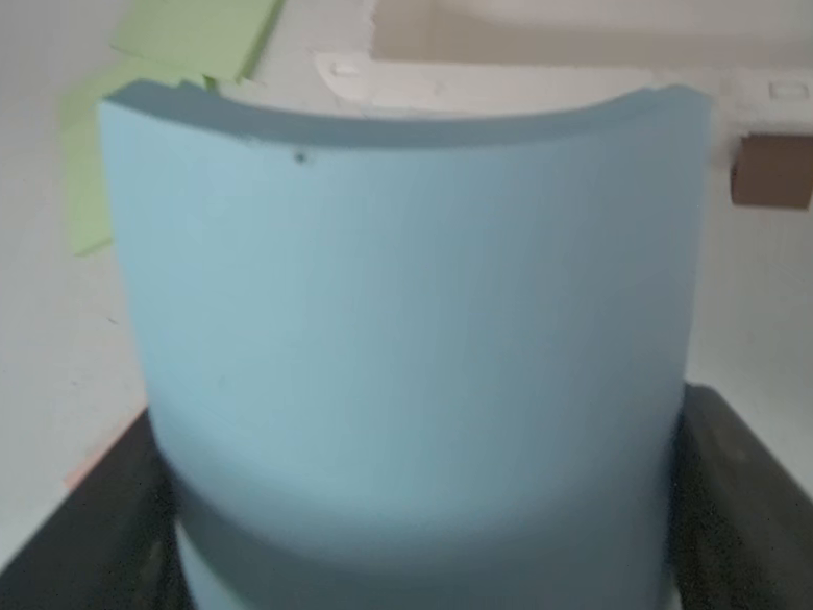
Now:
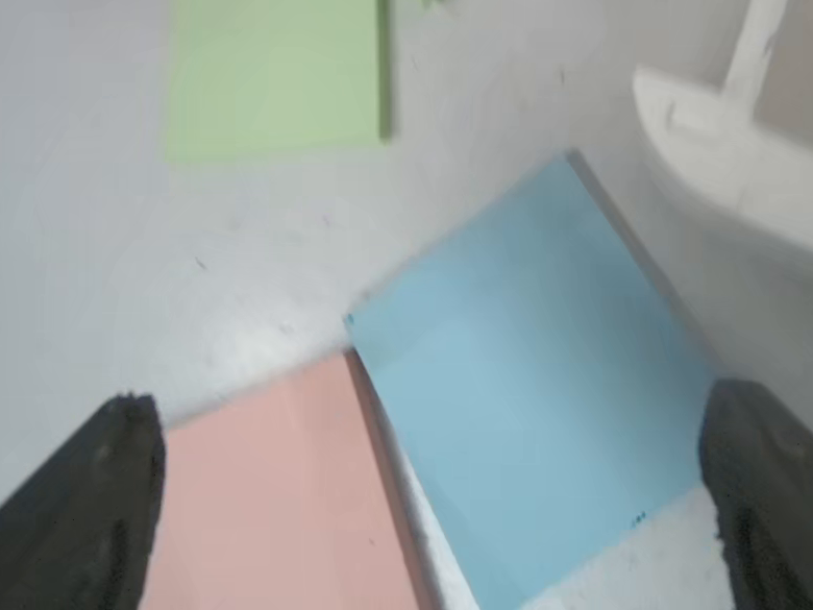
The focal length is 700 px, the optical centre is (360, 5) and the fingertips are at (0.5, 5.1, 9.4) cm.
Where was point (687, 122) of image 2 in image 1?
[343, 70]
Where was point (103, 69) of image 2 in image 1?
[8, 207]
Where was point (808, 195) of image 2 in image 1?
[399, 82]
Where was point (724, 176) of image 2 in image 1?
[361, 89]
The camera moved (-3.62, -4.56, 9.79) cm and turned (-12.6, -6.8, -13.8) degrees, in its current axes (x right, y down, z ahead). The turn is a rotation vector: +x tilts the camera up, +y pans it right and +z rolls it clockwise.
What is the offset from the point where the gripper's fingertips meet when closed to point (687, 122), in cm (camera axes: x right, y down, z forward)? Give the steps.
Match in image 1: (343, 70)
Lens distortion: small
Without the rotation = (343, 70) rotated by (12.6, 6.8, 13.8) degrees = (429, -79)
Disparity in x = 429 − 687 = -258 px
Pixels from centre = 429 − 360 = 69 px
Depth = (focal length × move right − pixels from centre × move ahead) ÷ disparity = (700 × (-3.62) − 69 × 9.79) ÷ (-258) = (-2534 − 675.51) ÷ (-258) = -3209.51 ÷ (-258) = 12.4 cm
Right of the camera ≈ 5.8 cm
Down from the camera ≈ 1.9 cm
From the fingertips = (right, down, depth) − fingertips = (5.8, 1.9, 12.4) − (0.5, 5.1, 9.4) = (5.3, -3.2, 3.0) cm
Would the fingertips close on that exact spot? no
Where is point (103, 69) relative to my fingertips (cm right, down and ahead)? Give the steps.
Match in image 1: (8, 207)
Lens distortion: small, but non-square pixels can throw off triangulation
Estimated depth ≈ 25.9 cm
Right of the camera ≈ -9.5 cm
Down from the camera ≈ 2.2 cm
From the fingertips = (right, down, depth) − fingertips = (-9.5, 2.2, 25.9) − (0.5, 5.1, 9.4) = (-10.0, -2.9, 16.5) cm
Would the fingertips close on that exact spot? no
